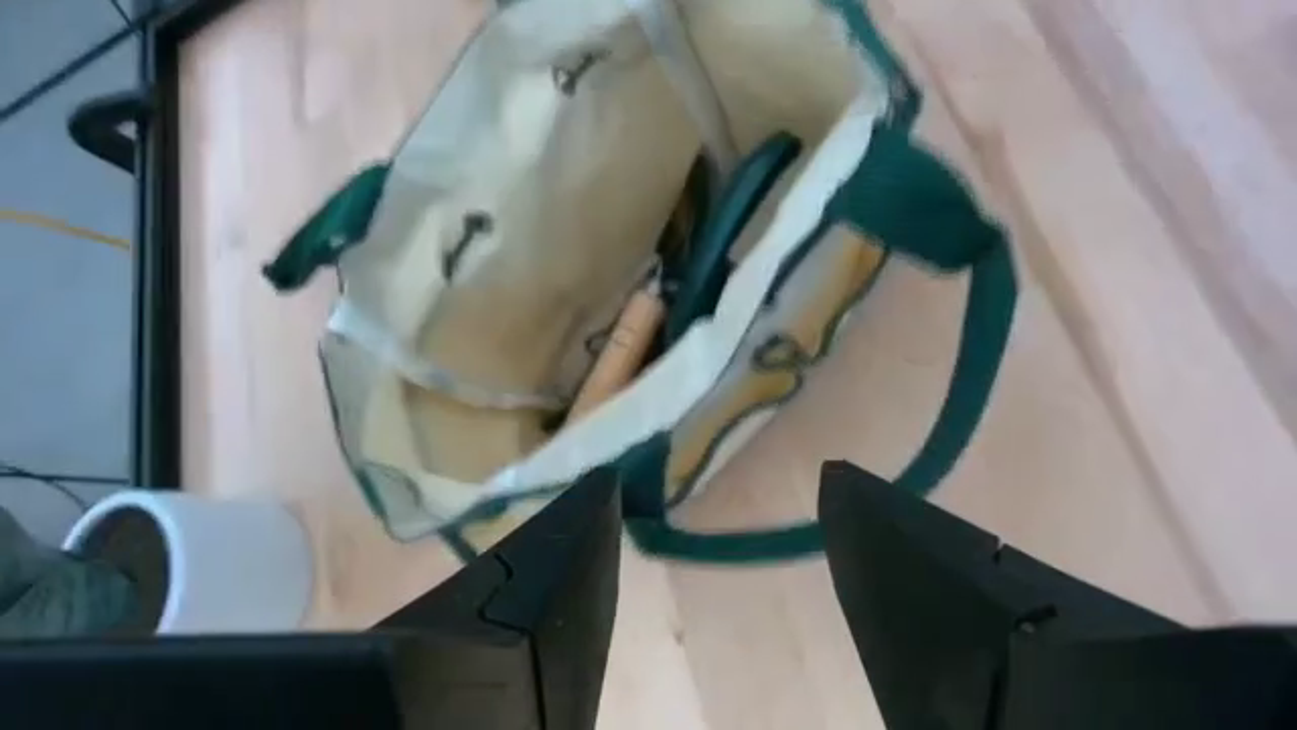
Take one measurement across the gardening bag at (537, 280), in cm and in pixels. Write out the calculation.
Actual size ≈ 21.0 cm
Endpoints: (270, 280), (1014, 280)
Apparent size = 1014 - 270 = 744 px
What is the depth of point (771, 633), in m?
0.271
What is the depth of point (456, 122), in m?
0.215
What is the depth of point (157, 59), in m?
0.515
